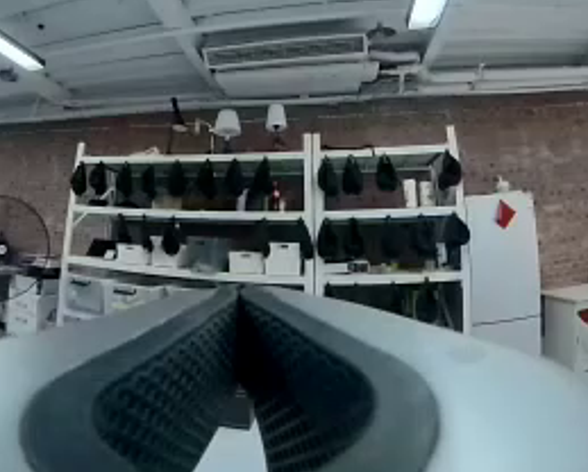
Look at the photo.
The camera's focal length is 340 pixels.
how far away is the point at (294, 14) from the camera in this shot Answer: 227 cm.
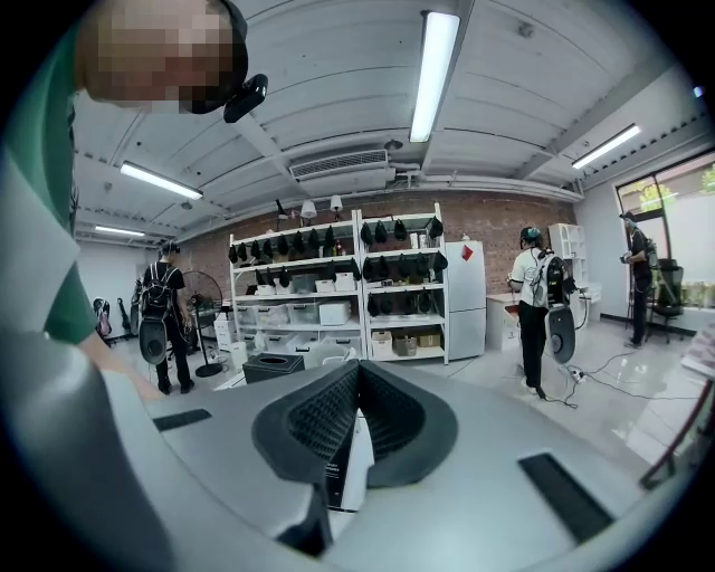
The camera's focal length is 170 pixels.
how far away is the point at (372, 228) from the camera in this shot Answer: 222 cm.
